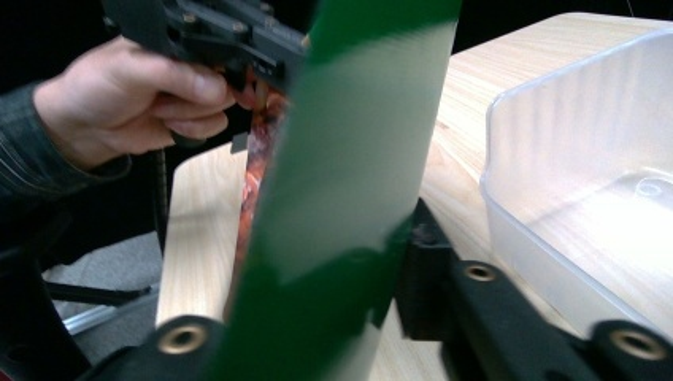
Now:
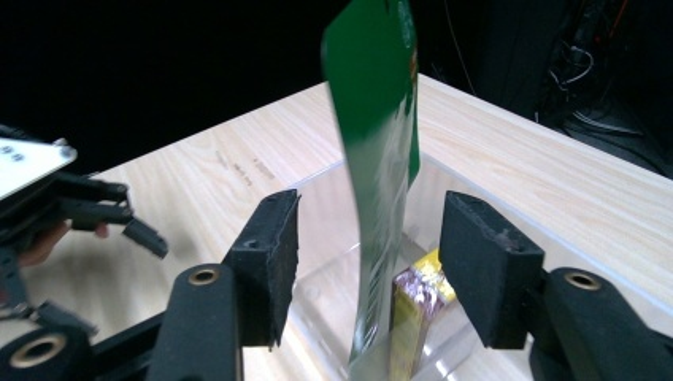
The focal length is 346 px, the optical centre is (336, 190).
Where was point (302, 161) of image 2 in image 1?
[481, 111]
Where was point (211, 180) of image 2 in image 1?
hidden
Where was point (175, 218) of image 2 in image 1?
hidden
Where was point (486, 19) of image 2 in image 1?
out of view
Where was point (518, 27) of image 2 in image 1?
out of view
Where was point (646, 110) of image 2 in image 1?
out of view
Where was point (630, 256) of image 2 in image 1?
out of view
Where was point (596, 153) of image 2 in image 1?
out of view
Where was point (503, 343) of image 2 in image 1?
on the gripper
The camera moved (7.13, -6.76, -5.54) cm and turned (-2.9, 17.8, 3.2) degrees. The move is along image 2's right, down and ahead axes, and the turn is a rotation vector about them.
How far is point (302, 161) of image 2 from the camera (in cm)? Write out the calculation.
Same point in image 1: (481, 111)
Lens distortion: small
Corrected for the turn = (481, 111) rotated by (2.9, -17.8, -3.2) degrees = (362, 94)
Disparity in y = 94 - 161 = -67 px
Pixels from centre = 94 - 190 = -96 px
Depth = (focal length · move down - pixels from centre · move ahead) / disparity = (346 · (-6.76) - (-96) · (-5.54)) / (-67) = (-2338.96 - 531.84) / (-67) = -2870.8 / (-67) = 42.8 cm
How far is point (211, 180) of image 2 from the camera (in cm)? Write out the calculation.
Same point in image 1: hidden, so can't triangulate
Depth by eye ≈ 41.9 cm
